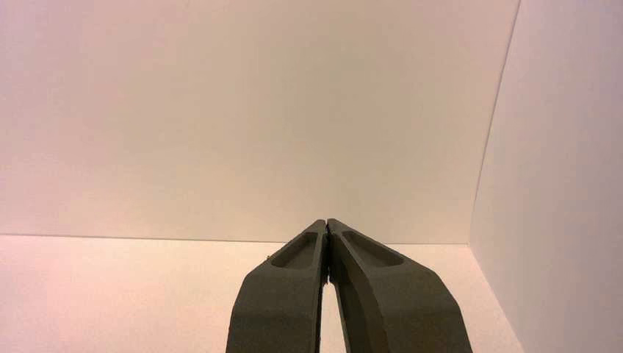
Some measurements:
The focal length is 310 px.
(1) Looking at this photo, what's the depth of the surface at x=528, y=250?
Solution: Looking through the camera, the surface at x=528, y=250 is about 35.4 cm away.
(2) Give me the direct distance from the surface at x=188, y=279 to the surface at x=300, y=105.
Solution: From the surface at x=188, y=279 to the surface at x=300, y=105 it is 31.6 cm.
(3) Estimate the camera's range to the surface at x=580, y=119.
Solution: The surface at x=580, y=119 sits 28.2 cm from the camera.
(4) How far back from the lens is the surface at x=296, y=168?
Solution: From the viewpoint of this photo, the surface at x=296, y=168 is 47.0 cm away.
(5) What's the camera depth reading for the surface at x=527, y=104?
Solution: The camera sees the surface at x=527, y=104 at a depth of 35.0 cm.
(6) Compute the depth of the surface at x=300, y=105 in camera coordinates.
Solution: From where the picture was taken, the surface at x=300, y=105 is about 42.7 cm away.
